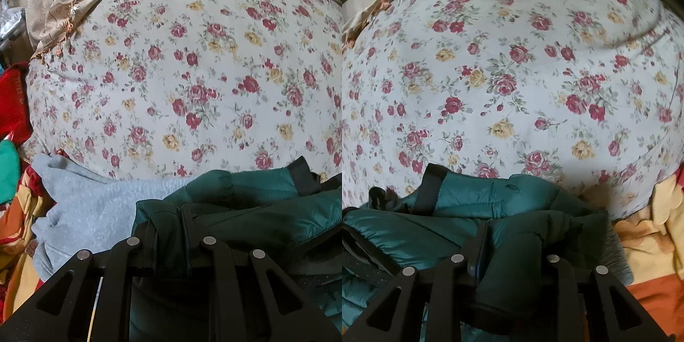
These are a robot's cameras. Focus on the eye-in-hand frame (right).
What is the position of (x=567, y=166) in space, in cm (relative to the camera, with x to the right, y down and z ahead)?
(6.4, -0.6, 18.5)

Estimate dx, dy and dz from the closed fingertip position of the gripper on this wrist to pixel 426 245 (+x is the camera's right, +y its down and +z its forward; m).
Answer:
(-0.077, 0.023, 0.003)

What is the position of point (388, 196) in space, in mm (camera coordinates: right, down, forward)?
(-242, 45, 246)

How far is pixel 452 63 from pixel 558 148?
0.18 m

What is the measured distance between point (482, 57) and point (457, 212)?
7.91 inches

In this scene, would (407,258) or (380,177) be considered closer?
(407,258)

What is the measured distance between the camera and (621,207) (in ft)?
0.63

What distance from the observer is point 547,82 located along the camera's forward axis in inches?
7.19

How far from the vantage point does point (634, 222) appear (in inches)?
7.06

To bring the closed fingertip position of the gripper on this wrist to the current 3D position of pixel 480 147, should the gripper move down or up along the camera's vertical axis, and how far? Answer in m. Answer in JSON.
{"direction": "up", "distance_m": 0.079}

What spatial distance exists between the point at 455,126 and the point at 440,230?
0.444 ft

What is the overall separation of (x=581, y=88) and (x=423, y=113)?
8.63 inches

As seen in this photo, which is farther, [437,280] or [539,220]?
[539,220]

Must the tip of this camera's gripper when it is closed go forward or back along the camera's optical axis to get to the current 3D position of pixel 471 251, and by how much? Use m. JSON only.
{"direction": "back", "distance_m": 0.046}

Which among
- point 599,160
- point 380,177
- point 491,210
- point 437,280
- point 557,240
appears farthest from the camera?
point 380,177

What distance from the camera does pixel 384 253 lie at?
0.12 metres

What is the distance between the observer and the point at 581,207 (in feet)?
0.46

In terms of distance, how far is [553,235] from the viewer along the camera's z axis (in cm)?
9.9

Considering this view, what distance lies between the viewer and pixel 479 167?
20.3 centimetres

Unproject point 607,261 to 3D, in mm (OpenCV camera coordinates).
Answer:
(99, 89, 126)

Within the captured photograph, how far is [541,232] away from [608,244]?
0.10m

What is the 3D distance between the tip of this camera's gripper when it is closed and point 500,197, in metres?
0.04

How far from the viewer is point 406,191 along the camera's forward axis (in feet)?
0.77

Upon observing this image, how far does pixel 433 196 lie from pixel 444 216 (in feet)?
0.10

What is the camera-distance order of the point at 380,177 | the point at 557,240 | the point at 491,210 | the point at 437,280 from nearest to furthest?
the point at 437,280, the point at 557,240, the point at 491,210, the point at 380,177

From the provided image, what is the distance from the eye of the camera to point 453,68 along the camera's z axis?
182 mm
